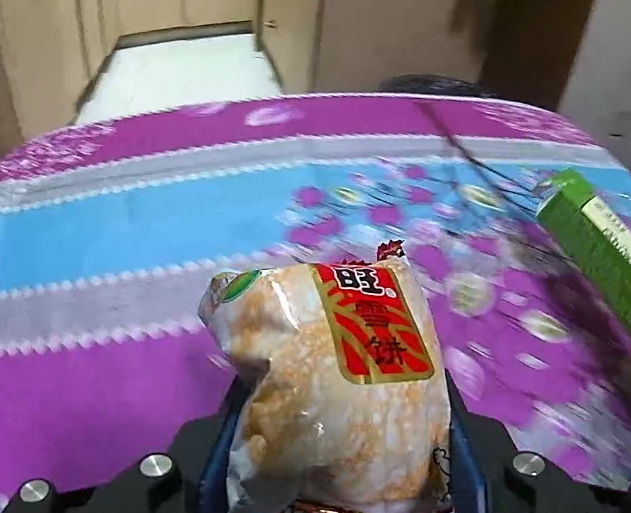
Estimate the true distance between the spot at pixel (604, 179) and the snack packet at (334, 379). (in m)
0.385 m
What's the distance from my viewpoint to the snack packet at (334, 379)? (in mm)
86 mm
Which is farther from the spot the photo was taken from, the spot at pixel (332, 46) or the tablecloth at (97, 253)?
the spot at pixel (332, 46)
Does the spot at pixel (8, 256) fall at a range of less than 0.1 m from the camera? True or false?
false
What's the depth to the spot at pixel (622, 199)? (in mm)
320 mm
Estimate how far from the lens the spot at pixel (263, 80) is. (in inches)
69.3 in
